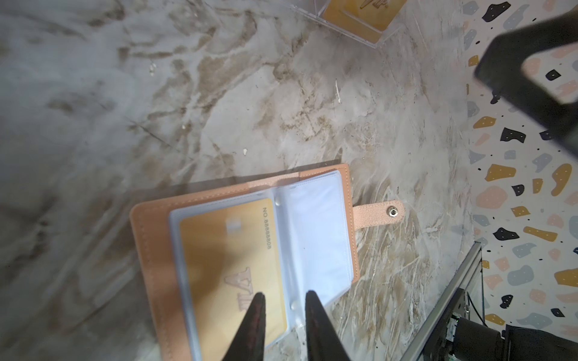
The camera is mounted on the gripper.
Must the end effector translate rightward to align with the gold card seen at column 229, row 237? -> Nope.
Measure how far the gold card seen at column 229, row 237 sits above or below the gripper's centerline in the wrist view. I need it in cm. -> up by 1.5
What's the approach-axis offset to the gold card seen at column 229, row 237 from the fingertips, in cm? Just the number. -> 2.6
